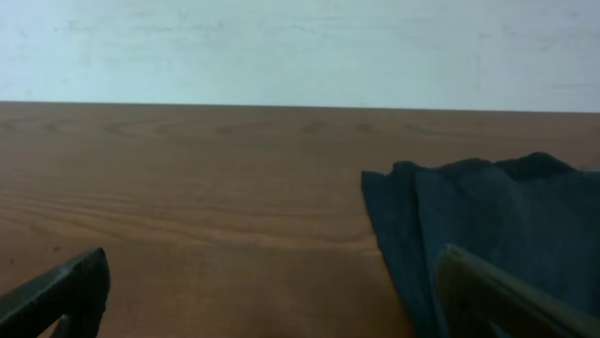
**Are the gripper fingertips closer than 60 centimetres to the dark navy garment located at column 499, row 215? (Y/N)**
Y.

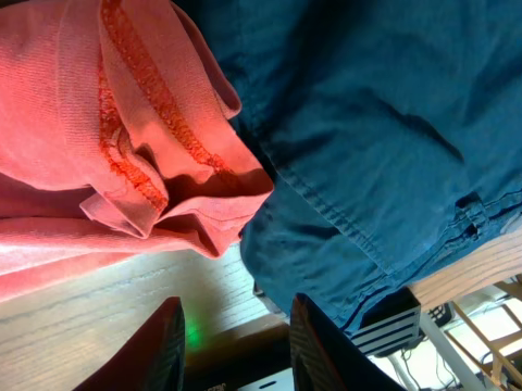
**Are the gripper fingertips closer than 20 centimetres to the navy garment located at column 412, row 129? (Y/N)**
Y.

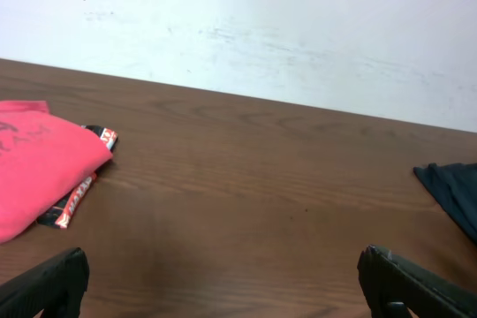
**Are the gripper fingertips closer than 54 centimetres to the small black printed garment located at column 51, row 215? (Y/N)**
Y.

